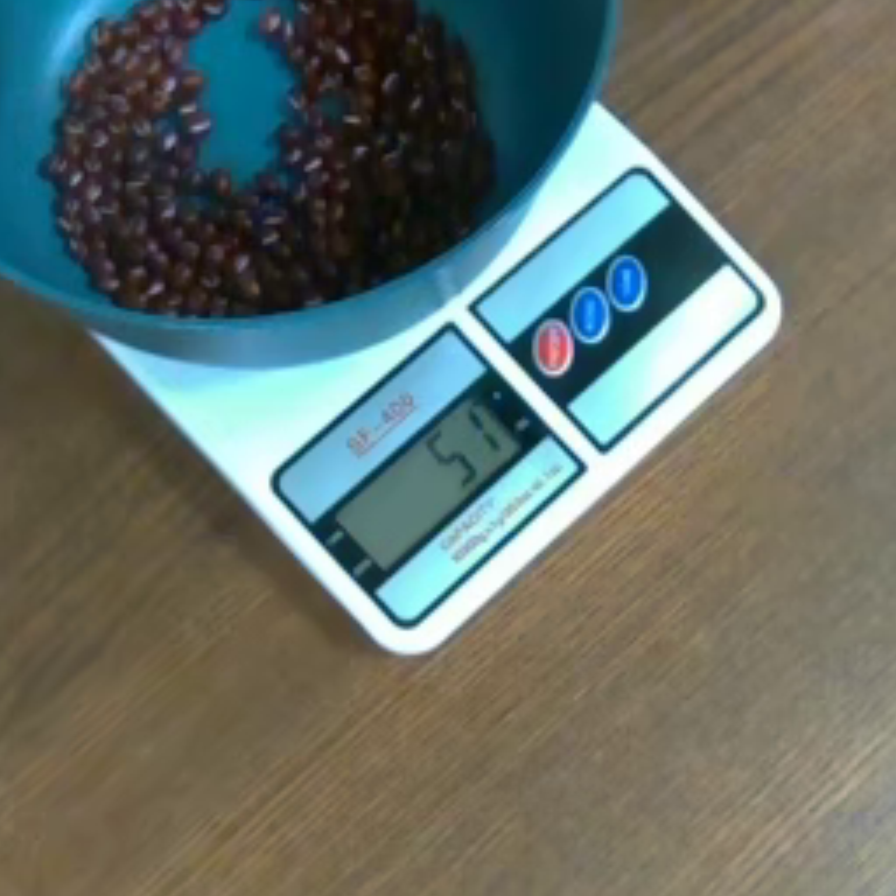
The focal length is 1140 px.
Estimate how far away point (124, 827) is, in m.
0.306
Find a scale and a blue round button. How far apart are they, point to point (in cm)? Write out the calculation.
Scale: at (418, 456), depth ≈ 31.0 cm
Blue round button: at (628, 274), depth ≈ 32.3 cm
Offset in the image plane ≈ 8.0 cm
Depth offset = 32.3 − 31.0 = 1.3 cm
Distance = √(offset in the image plane² + depth offset²) = √(8.0² + 1.3²) = 8.1 cm
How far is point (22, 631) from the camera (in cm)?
31.7
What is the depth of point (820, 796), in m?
0.312
